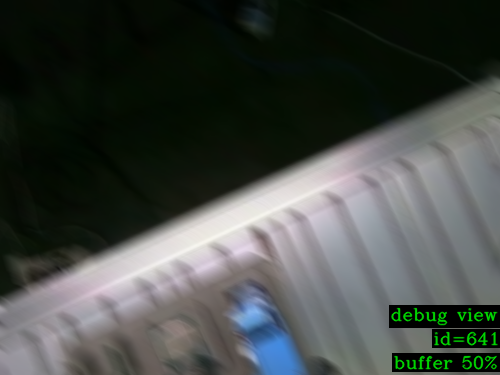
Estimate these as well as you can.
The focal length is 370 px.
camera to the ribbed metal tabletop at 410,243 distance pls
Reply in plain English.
The ribbed metal tabletop at 410,243 is at a depth of 36.1 cm.
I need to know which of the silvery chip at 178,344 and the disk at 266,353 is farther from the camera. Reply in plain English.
Between the silvery chip at 178,344 and the disk at 266,353, the greater distance from the camera belongs to the silvery chip.
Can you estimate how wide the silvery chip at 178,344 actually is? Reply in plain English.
Side to side, the width of the silvery chip at 178,344 is about 3.5 cm.
